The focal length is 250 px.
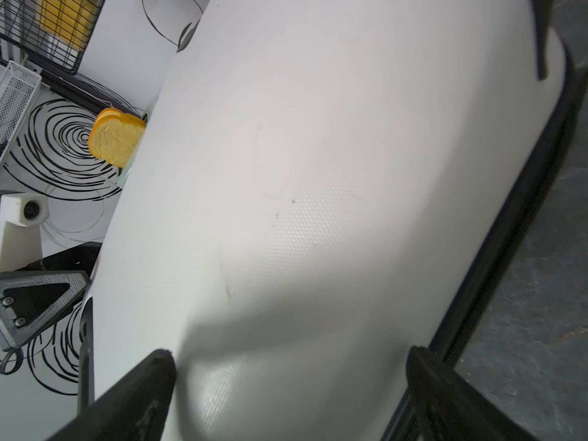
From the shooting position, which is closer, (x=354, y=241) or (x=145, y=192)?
(x=354, y=241)

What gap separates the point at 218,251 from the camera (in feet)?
0.332

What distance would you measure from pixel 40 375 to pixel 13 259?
23.41 inches

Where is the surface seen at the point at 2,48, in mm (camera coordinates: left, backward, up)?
(671, -556, 369)

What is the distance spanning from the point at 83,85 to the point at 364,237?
0.922 metres

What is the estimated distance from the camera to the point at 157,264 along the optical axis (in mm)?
138

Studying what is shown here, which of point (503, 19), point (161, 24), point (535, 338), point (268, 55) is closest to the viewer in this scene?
point (503, 19)

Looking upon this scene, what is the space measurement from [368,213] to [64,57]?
0.440 meters

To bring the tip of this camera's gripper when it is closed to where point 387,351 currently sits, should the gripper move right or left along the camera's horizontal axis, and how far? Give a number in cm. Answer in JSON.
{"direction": "right", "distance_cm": 3.3}

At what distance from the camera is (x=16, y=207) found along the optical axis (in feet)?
0.845

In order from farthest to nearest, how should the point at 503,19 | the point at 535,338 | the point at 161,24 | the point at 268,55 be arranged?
the point at 161,24, the point at 535,338, the point at 268,55, the point at 503,19

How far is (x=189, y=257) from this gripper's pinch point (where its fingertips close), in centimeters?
6.2

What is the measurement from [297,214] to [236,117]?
2.53 inches

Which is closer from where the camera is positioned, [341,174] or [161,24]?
[341,174]

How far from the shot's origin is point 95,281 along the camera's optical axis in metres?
0.243

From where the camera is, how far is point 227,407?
0.085m

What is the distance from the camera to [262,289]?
0.088 meters

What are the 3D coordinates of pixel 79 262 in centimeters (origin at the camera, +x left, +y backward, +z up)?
(25.0, -28.4, -4.6)

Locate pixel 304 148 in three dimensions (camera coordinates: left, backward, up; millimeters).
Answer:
(-4, -89, 24)

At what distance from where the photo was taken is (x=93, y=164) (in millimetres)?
700

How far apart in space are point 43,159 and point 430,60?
0.882 metres

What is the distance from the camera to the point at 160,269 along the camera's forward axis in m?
0.133

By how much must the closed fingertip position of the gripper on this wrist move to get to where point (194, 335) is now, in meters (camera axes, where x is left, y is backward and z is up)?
(0.039, -0.002, 0.008)

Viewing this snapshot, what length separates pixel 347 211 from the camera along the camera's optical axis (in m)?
0.080

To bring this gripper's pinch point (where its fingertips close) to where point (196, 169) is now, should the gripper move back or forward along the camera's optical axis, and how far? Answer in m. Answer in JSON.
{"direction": "forward", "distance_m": 0.039}

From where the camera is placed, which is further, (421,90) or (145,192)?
(145,192)

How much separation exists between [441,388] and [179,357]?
0.307 feet
